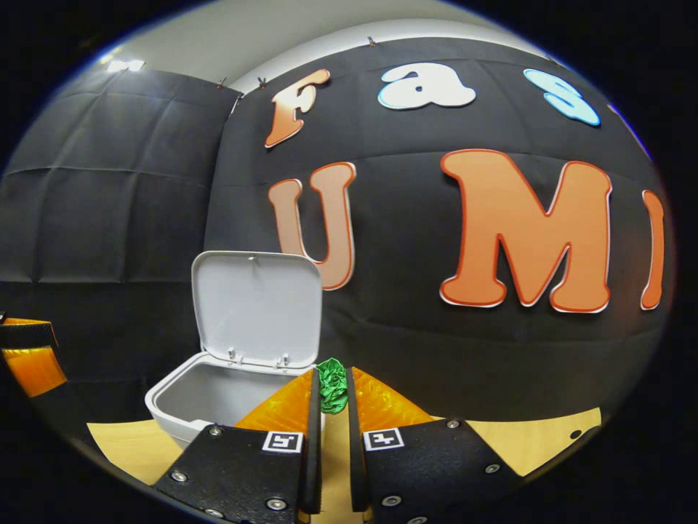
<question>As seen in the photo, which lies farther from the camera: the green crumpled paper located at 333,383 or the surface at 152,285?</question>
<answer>The surface at 152,285.</answer>
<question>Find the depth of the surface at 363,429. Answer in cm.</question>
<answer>~7.1 centimeters.</answer>
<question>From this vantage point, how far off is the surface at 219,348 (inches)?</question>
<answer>~11.3 inches.</answer>
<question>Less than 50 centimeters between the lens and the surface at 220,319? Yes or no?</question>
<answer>Yes.</answer>
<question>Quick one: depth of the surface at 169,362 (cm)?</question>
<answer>~48.5 centimeters.</answer>
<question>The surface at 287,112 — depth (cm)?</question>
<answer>~61.3 centimeters.</answer>
